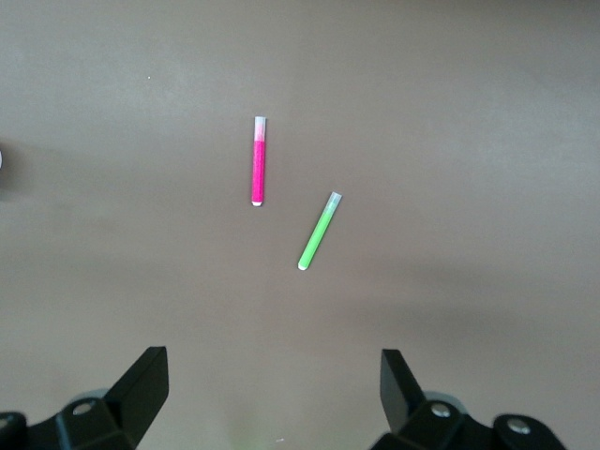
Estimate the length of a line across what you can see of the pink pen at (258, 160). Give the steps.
Real size: about 13.3 cm
Opposite edges: (257, 205), (260, 116)
Size in pixels = sqrt((260 - 257)^2 + (205 - 116)^2) = 89 px
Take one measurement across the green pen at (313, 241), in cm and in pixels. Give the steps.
Real size: about 13.3 cm
Opposite edges: (300, 269), (337, 193)
Size in pixels = sqrt((337 - 300)^2 + (269 - 193)^2) = 85 px
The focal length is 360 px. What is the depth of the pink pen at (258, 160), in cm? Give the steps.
Depth = focal length * real size / size in pixels = 360 * 13.3 / 89 = 53.8 cm
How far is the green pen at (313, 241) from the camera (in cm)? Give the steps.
Depth = focal length * real size / size in pixels = 360 * 13.3 / 85 = 56.3 cm
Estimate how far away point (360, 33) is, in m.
0.521
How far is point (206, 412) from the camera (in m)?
0.632
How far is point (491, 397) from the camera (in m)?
0.615
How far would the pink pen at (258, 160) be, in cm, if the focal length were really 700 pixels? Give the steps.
Depth = focal length * real size / size in pixels = 700 * 13.3 / 89 = 104.6 cm
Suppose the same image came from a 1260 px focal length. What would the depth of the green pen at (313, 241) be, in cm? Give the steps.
Depth = focal length * real size / size in pixels = 1260 * 13.3 / 85 = 197.2 cm
